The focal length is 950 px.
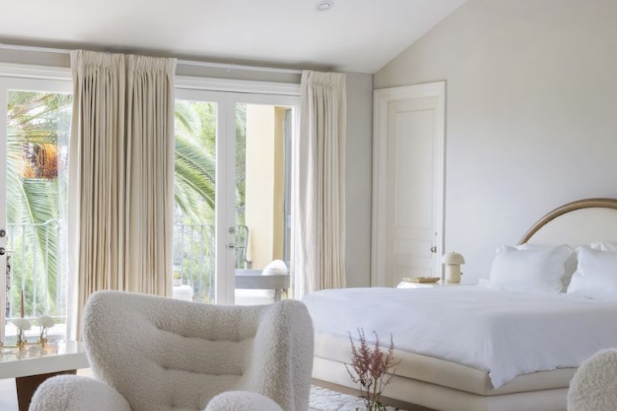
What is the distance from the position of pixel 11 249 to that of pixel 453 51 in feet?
12.6

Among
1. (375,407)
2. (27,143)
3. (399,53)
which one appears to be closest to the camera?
(375,407)

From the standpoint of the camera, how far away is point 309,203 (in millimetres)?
8123

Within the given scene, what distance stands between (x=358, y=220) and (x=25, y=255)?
9.87 feet

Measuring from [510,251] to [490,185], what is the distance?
942mm

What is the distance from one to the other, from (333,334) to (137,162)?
91.8 inches

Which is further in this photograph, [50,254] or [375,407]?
[50,254]

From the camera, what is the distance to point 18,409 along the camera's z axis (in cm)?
486

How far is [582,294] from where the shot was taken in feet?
19.8

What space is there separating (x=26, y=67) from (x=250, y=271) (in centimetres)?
257

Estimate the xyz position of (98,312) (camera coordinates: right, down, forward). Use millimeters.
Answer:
(-731, 373, 3233)

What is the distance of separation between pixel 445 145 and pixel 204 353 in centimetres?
497

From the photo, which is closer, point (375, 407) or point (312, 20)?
point (375, 407)

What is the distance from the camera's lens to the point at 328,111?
824cm

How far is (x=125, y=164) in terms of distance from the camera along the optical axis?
7150 mm

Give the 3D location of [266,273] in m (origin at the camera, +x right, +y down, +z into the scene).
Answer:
(-0.36, 0.57, 7.92)

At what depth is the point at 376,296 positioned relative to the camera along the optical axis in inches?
228

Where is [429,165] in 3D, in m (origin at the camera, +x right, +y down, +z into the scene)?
(0.99, -0.33, 8.07)

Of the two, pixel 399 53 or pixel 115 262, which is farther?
pixel 399 53

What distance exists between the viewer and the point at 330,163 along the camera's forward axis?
8207 mm

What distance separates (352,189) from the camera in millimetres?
8460

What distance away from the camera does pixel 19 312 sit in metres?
7.12

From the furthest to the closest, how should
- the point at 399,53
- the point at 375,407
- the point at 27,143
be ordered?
the point at 399,53 > the point at 27,143 > the point at 375,407
